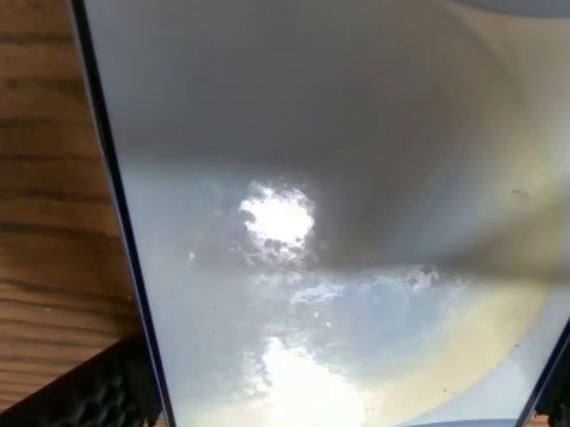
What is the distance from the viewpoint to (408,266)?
0.078 metres

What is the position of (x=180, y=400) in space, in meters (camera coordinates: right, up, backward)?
(-0.022, -0.040, -0.101)

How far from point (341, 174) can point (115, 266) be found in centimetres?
4.5

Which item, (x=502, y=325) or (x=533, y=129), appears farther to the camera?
(x=502, y=325)

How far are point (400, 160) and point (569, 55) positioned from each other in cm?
2.7

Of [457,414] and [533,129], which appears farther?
[457,414]

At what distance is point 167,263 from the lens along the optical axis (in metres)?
0.083

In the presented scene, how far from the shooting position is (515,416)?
97mm

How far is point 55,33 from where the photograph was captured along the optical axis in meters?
0.063

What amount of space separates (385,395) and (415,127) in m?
0.059

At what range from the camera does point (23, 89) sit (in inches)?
2.69

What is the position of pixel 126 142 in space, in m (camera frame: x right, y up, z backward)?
(-0.024, 0.011, -0.071)

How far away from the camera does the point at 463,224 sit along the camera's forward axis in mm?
73

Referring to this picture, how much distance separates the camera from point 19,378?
0.108m

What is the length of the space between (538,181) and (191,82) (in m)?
0.055

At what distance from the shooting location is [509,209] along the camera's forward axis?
0.071m

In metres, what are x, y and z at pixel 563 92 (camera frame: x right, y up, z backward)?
(0.039, 0.017, -0.061)

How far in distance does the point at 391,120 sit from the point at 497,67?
0.016 metres

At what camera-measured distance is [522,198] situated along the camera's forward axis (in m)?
0.070
